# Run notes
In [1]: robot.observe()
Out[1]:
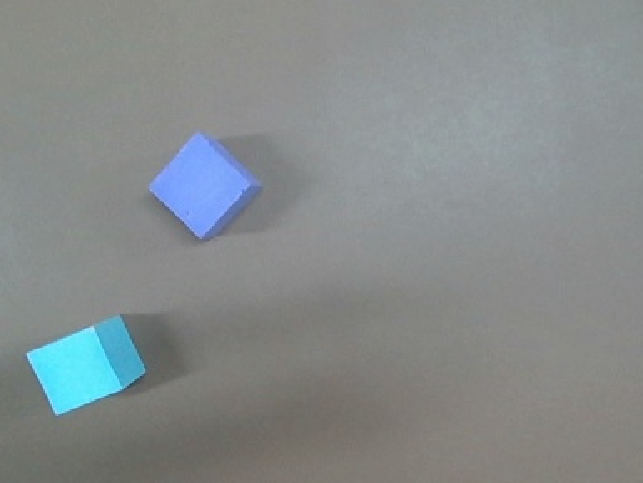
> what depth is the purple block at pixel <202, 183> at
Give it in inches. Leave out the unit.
21.0
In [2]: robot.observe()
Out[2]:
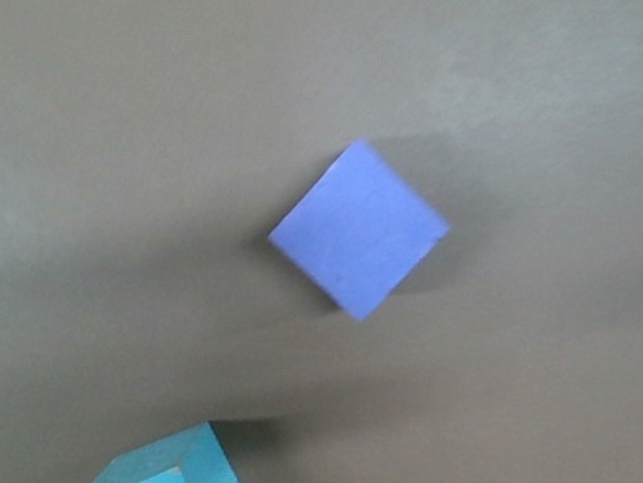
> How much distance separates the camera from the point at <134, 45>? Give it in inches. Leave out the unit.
13.8
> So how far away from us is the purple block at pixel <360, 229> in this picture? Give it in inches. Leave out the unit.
11.6
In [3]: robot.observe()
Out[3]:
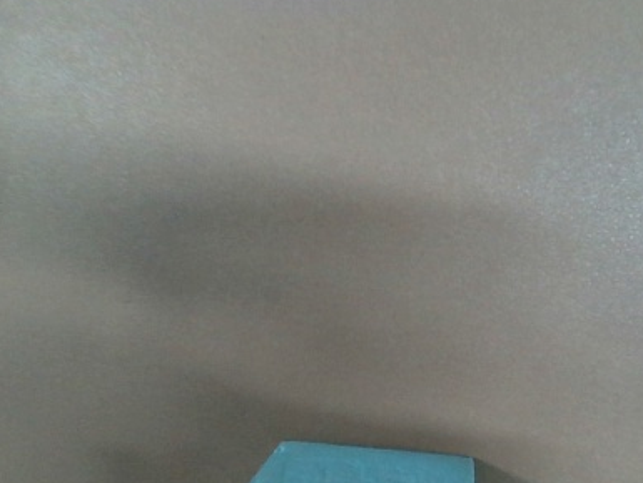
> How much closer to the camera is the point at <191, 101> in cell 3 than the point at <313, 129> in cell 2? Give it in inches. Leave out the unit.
5.7
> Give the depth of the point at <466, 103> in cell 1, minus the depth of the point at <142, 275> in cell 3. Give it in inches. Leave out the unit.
14.1
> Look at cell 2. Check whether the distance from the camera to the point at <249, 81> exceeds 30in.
no
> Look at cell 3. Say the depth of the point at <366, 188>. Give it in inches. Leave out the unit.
7.6
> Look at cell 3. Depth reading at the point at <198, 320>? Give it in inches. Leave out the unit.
8.1
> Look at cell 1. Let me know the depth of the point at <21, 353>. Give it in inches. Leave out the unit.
24.2
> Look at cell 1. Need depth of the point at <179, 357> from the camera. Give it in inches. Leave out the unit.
23.7
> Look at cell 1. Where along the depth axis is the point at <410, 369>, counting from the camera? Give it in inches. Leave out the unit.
23.0
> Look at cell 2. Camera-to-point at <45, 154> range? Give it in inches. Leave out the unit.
14.3
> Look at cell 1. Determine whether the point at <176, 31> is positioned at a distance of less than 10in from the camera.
no
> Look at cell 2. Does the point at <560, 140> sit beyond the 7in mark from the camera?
yes
